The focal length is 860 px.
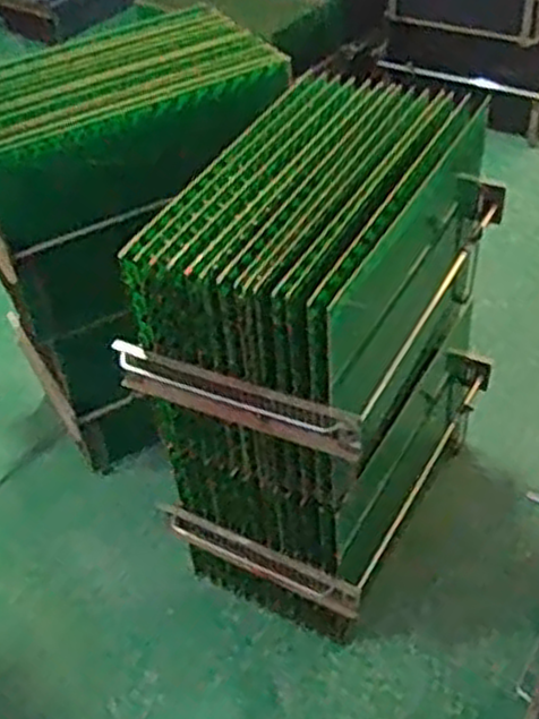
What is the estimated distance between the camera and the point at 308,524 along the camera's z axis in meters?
1.408

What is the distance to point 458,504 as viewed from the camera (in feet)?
6.059

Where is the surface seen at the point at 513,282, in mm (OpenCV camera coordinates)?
(671, -210, 2391)

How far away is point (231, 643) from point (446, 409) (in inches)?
25.23

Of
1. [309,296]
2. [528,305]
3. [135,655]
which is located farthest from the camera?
[528,305]

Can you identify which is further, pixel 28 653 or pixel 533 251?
pixel 533 251

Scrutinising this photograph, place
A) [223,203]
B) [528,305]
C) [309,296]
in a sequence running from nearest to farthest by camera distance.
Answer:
[309,296] → [223,203] → [528,305]

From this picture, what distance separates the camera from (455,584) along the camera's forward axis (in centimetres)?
171.0

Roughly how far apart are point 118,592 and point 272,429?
0.696 metres

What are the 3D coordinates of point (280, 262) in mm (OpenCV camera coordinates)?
(15, -132, 1179)

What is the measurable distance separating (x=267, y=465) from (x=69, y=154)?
2.162ft

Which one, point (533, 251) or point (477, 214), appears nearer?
point (477, 214)

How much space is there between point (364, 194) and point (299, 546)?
586mm

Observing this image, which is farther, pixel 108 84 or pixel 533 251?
pixel 533 251

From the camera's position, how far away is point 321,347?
1.144 meters

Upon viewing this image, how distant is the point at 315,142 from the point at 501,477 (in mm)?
885

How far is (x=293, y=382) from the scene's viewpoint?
1.197 meters

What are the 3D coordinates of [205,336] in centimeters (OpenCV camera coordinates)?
(-9.1, -3.2, 123.3)

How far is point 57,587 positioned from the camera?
1764 millimetres

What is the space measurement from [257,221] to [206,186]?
0.123m

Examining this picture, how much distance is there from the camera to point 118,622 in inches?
66.75

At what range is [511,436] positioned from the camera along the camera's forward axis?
195.8 centimetres

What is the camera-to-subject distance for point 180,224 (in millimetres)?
1250
